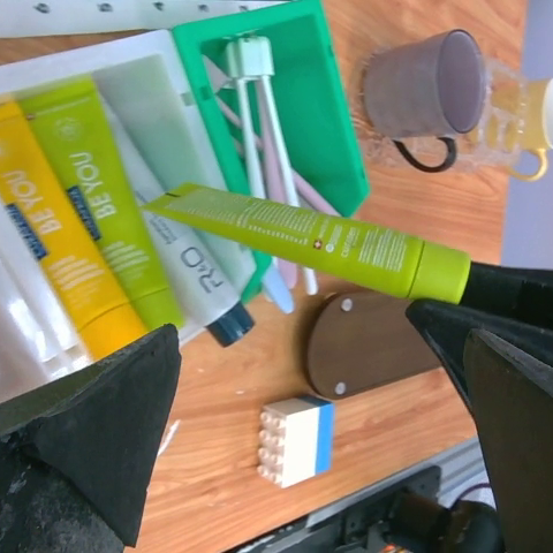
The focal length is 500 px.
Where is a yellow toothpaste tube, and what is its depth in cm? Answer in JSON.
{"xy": [379, 258], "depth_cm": 21.4}
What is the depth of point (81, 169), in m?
0.27
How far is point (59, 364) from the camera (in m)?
0.23
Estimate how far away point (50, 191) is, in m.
0.25
